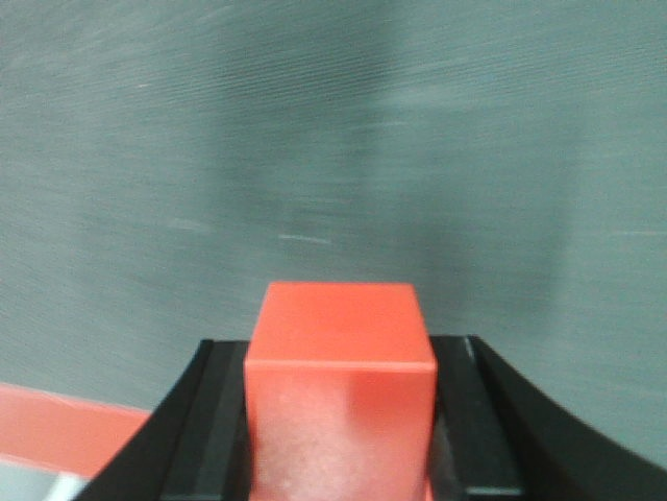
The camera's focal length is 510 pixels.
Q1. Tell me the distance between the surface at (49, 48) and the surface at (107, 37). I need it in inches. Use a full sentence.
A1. In the real scene, the surface at (49, 48) and the surface at (107, 37) are separated by 0.8 in, point to point.

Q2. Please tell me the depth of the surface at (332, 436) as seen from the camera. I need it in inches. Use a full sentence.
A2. The distance from the camera to the surface at (332, 436) is 3.7 in.

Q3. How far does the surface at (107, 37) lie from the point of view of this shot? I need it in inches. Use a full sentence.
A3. The range from the camera to the surface at (107, 37) is 6.8 in.

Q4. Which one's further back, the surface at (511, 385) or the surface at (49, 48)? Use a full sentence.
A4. Of the surface at (511, 385) and the surface at (49, 48), the one sitting further away is the surface at (49, 48).

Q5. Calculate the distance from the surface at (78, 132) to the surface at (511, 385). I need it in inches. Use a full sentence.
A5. The distance separating the surface at (78, 132) and the surface at (511, 385) is roughly 6.2 in.

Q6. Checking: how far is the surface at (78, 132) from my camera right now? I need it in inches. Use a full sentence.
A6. Along the camera's viewing axis, the surface at (78, 132) is 7.0 in out.

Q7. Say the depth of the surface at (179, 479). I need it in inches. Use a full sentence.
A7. The image puts the surface at (179, 479) at a depth of 2.9 in.

